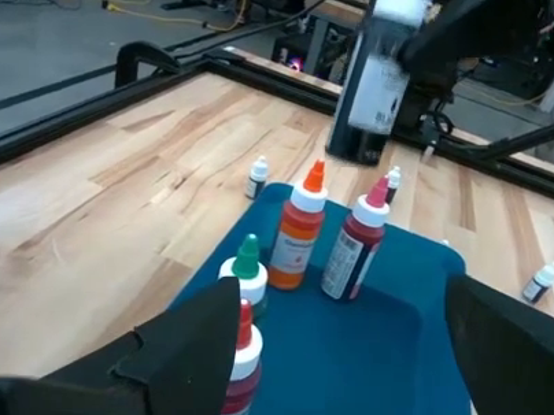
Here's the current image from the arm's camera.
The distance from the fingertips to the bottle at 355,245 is 26 cm.
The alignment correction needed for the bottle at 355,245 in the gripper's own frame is 3 cm right and 9 cm down.
